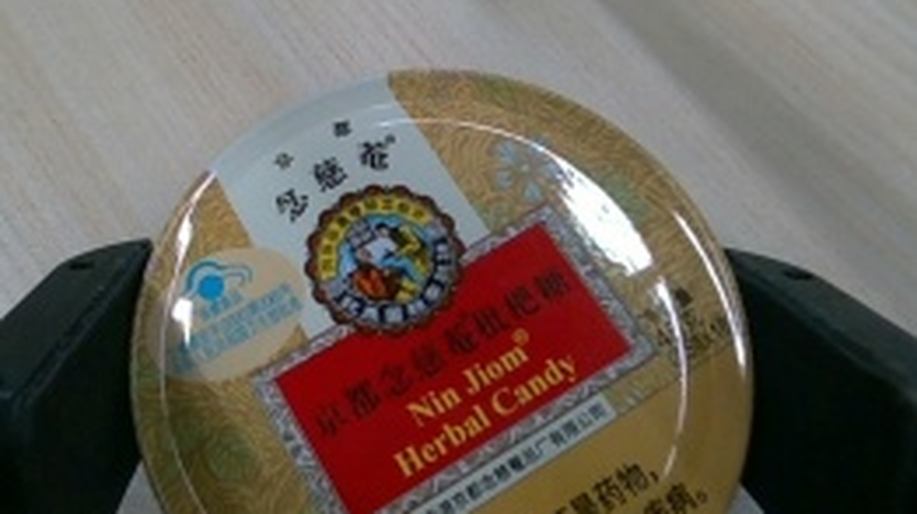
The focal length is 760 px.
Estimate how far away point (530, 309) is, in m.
0.07
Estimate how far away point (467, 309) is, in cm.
7.4
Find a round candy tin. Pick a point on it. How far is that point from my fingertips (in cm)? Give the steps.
Where the fingertips would meet: at (408, 274), depth ≈ 11.2 cm
Round candy tin: at (446, 382), depth ≈ 7.2 cm
Ahead = object depth - fingertip depth = 7.2 - 11.2 = -4.0 cm
Right of the fingertips ≈ 0.0 cm
Down from the fingertips ≈ 0.8 cm
Distance = √(ahead² + right² + down²) = √((-4.0)² + 0.0² + 0.8²) = 4.1 cm
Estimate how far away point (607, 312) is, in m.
0.07
